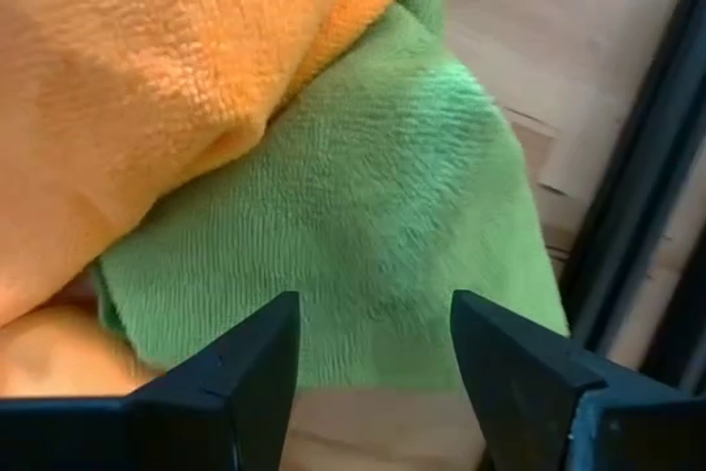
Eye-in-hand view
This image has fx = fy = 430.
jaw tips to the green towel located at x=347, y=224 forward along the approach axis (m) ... 0.008
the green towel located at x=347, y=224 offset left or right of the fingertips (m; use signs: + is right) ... -0.009
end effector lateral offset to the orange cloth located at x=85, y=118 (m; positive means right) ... -0.066
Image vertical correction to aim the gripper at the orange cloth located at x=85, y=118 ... up
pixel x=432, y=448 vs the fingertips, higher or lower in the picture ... lower
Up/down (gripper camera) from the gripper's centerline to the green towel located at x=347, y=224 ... up
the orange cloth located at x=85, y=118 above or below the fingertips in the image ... above
